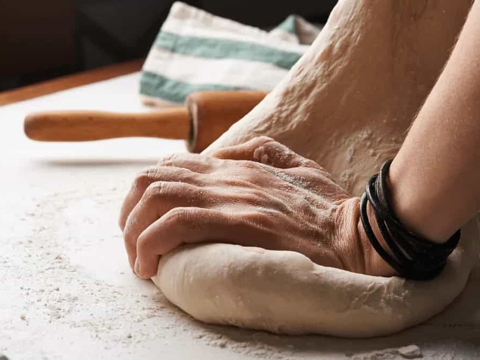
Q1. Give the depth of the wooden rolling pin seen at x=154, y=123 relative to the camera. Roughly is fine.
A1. about 95cm

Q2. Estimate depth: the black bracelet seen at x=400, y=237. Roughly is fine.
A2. about 61cm

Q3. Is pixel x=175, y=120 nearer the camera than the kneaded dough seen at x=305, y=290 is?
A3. no

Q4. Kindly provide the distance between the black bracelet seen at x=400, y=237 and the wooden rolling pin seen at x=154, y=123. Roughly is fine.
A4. about 39cm

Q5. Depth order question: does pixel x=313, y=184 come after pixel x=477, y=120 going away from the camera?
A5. yes

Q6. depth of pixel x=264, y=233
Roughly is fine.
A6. about 62cm

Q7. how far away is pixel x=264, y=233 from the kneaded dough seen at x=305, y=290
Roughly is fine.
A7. about 5cm

